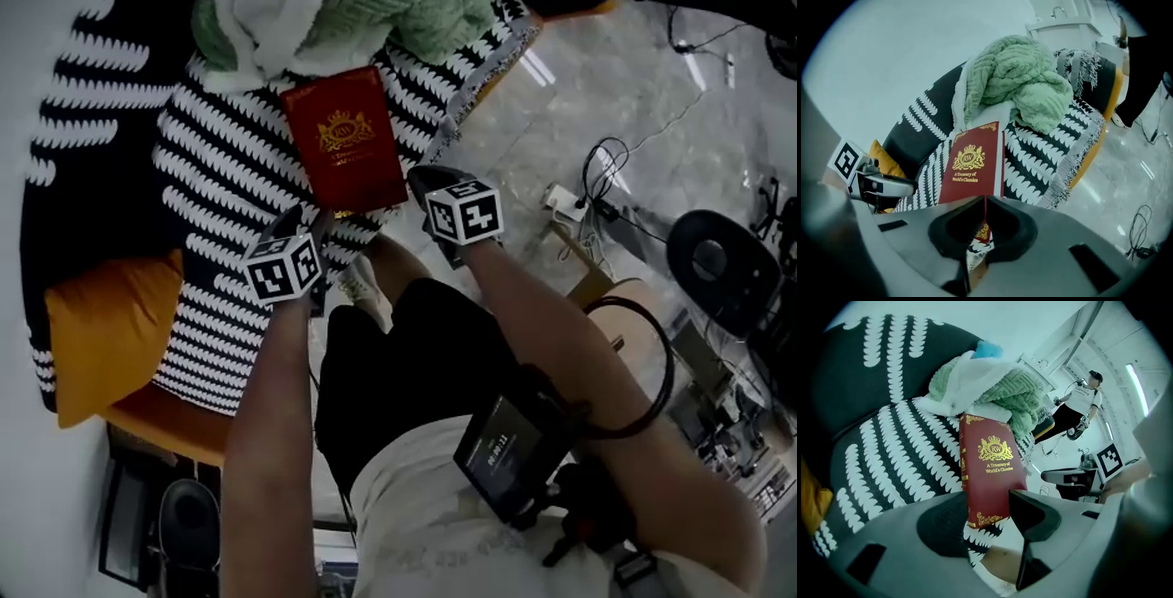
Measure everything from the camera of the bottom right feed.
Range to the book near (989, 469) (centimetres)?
Around 19.9 centimetres.

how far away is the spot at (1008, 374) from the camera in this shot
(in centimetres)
Around 22.9 centimetres.

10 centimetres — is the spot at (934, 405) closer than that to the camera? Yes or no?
no

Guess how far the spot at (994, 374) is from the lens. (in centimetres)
I'd say 22.2 centimetres.

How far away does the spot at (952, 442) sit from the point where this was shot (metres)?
It's about 0.240 metres away.

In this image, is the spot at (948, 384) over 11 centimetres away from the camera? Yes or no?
yes

